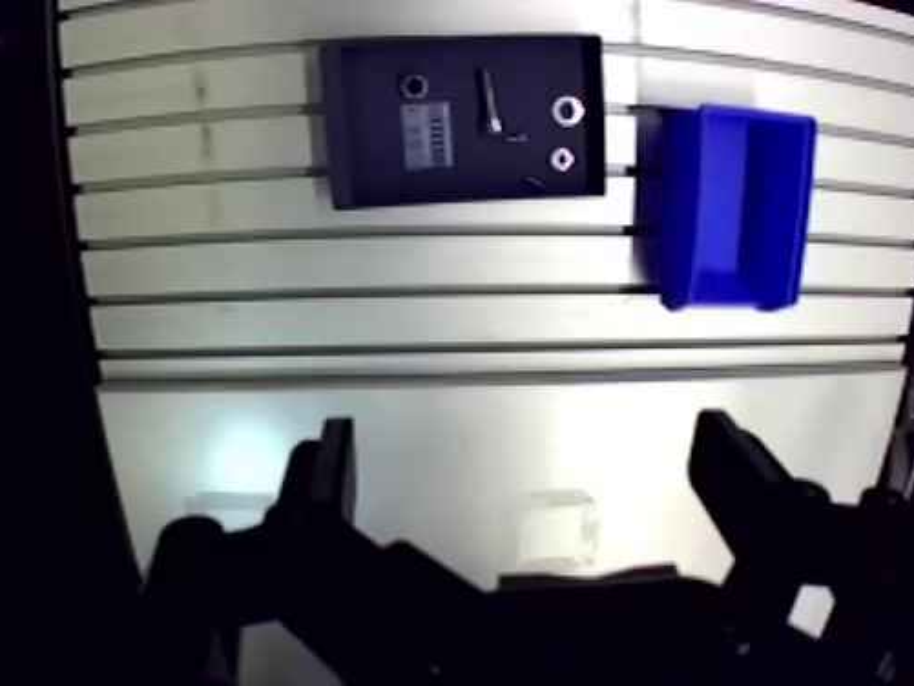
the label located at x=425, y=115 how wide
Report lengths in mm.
36 mm
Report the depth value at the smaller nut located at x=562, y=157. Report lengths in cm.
52.3 cm
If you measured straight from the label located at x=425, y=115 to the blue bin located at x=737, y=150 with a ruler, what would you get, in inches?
10.4 in
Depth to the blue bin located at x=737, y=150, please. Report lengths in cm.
52.5 cm
